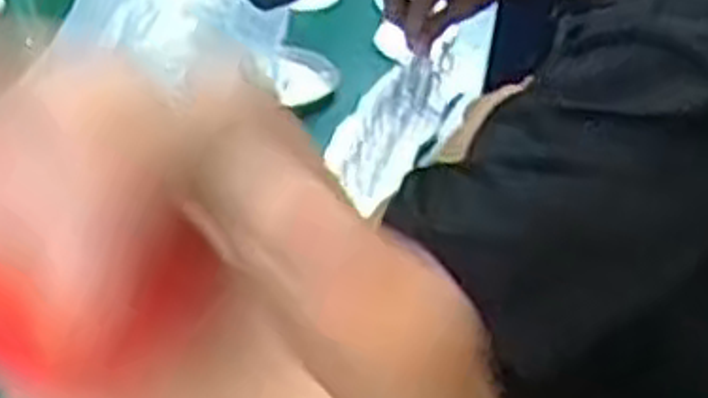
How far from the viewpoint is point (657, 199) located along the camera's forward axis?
0.662 metres

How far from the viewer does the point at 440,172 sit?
2.174 ft

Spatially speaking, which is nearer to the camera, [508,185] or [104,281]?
[104,281]

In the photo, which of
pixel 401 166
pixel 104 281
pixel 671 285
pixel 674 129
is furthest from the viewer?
pixel 401 166

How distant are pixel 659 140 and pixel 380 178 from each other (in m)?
0.293

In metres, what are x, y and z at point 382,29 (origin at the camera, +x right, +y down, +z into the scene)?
(0.025, -0.152, 1.051)

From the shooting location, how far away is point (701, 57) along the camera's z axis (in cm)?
60.4

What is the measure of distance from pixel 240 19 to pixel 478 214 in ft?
0.775

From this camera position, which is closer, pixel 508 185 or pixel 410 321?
pixel 410 321

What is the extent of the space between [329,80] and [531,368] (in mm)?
343

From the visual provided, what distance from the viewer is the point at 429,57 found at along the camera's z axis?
1.026m

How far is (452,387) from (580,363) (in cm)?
66.0

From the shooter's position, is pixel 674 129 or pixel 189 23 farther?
pixel 189 23

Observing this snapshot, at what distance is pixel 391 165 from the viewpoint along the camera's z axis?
35.39 inches

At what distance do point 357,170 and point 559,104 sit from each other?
0.905ft

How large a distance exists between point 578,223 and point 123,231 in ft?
1.815

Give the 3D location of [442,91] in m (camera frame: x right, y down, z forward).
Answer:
(0.081, -0.099, 1.086)

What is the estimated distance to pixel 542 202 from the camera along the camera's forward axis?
2.155ft

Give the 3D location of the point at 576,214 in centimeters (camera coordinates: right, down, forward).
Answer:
(12.2, 0.8, 66.2)

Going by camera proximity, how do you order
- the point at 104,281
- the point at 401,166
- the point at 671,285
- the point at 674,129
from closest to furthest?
the point at 104,281
the point at 674,129
the point at 671,285
the point at 401,166

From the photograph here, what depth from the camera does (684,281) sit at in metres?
0.728

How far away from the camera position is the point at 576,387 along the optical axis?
80.1 centimetres

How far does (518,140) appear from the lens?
63.2 centimetres
